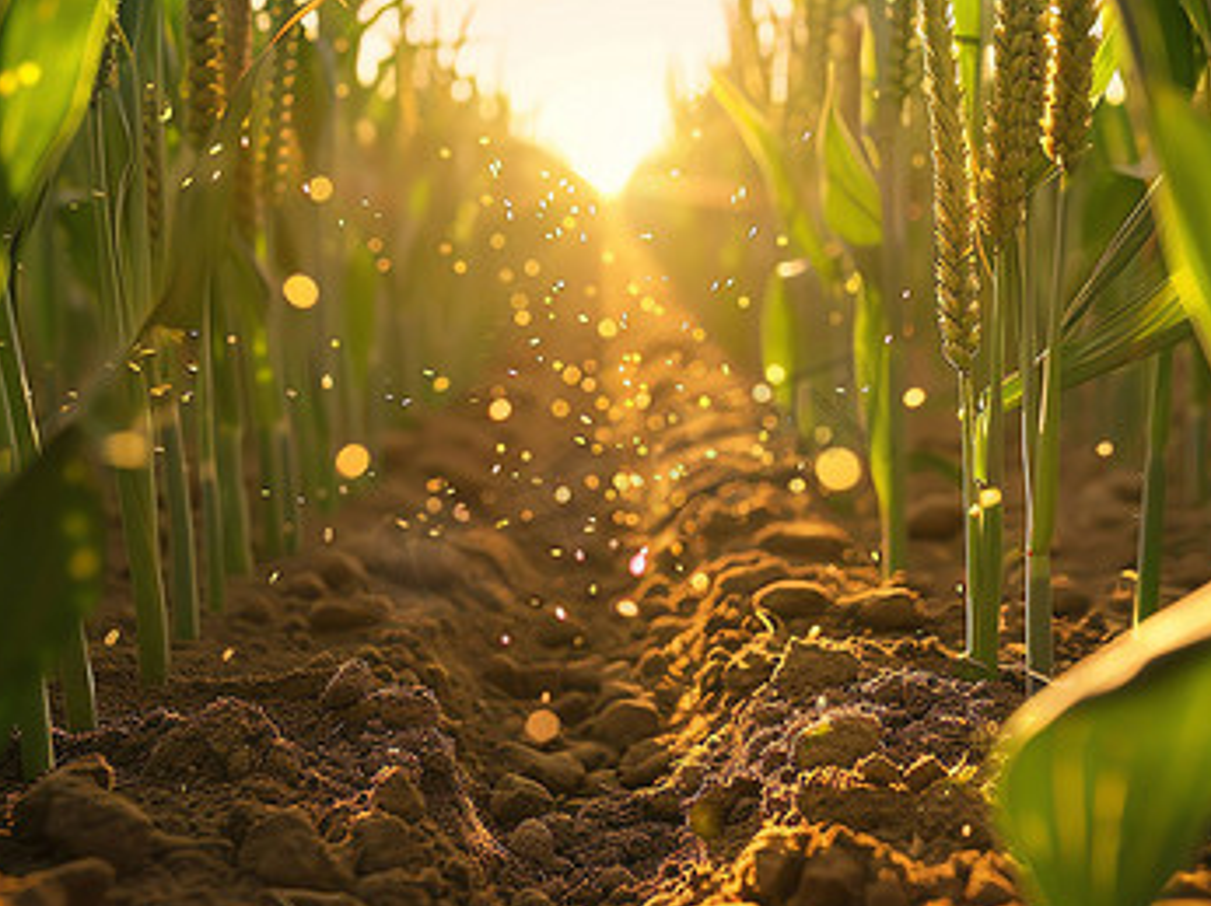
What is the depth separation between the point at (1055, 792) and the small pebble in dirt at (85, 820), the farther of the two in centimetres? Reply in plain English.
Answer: Around 12.9 cm deeper.
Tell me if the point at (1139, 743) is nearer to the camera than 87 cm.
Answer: Yes.
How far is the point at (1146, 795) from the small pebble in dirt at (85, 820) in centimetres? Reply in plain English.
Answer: Around 33.9 cm, point to point.
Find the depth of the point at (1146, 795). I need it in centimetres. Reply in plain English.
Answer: Somewhere near 44.2 cm.
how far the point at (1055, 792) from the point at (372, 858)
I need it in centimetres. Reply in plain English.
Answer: That's roughly 28.0 cm.
